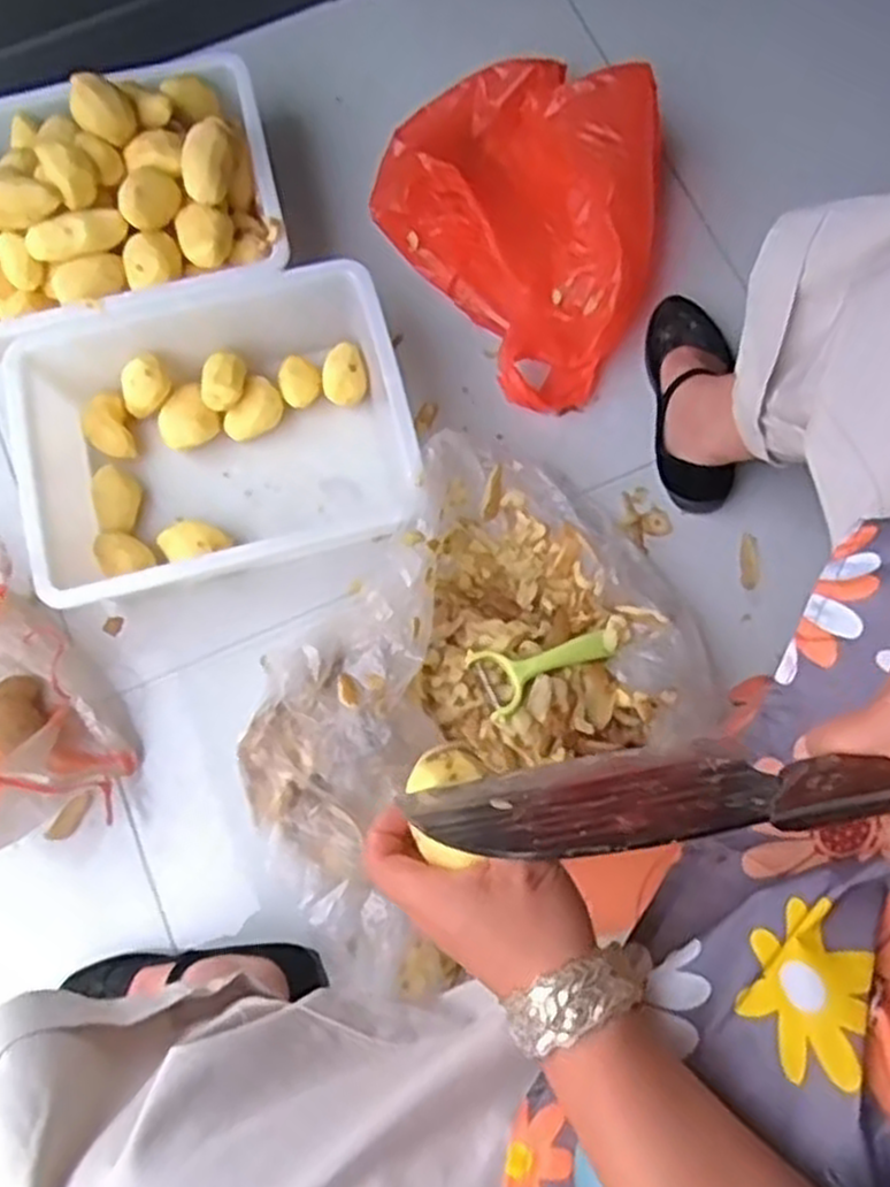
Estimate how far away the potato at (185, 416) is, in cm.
92.2
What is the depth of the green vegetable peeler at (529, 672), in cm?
83.6
